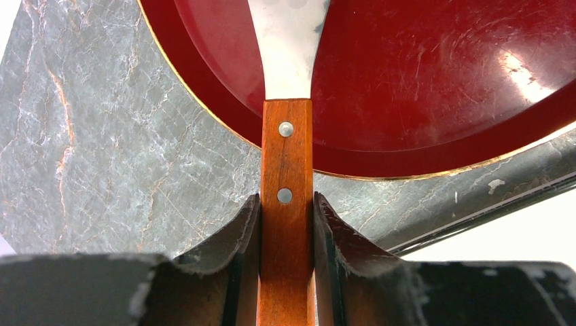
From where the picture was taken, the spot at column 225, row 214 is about 27 centimeters away.
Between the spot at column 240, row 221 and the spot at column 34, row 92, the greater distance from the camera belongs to the spot at column 34, row 92.
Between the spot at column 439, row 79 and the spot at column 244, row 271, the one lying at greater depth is the spot at column 439, row 79.
